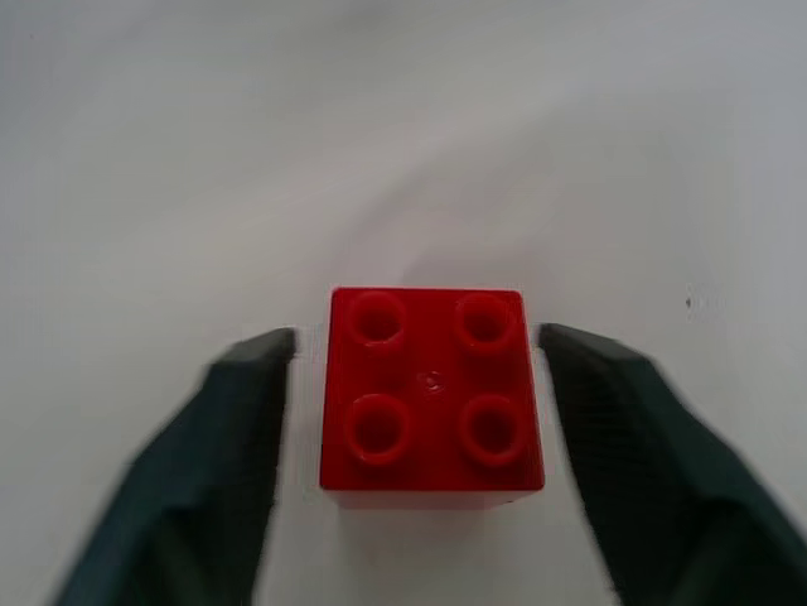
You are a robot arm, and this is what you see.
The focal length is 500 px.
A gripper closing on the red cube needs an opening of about 4 centimetres.
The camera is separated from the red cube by 9 centimetres.
